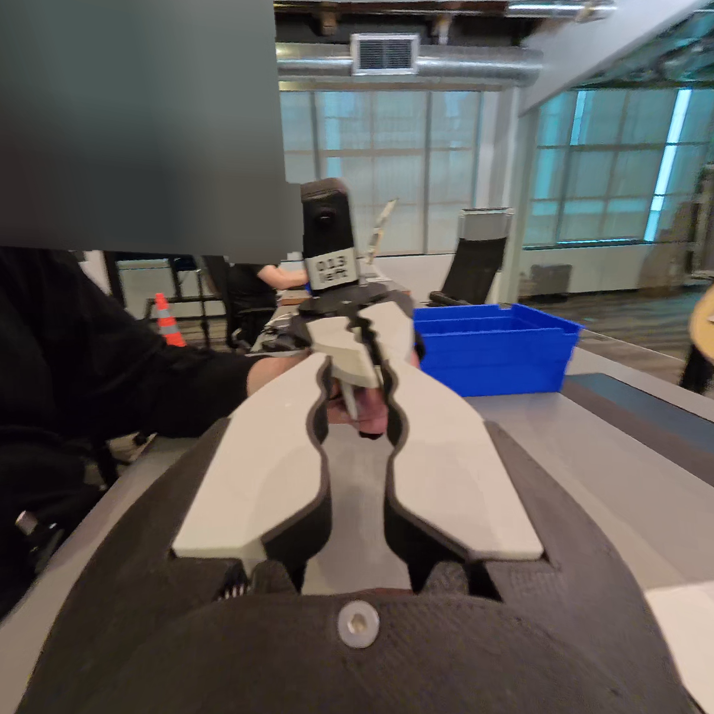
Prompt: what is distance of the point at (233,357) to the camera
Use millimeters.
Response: Approximately 414 millimeters.

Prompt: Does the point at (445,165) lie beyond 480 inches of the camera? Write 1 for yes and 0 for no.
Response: 0

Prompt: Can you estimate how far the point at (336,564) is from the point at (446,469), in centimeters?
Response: Approximately 21.7 centimeters.

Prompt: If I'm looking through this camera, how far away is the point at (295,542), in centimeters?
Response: Approximately 6.7 centimeters.

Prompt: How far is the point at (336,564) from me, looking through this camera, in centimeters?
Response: Approximately 24.9 centimeters.

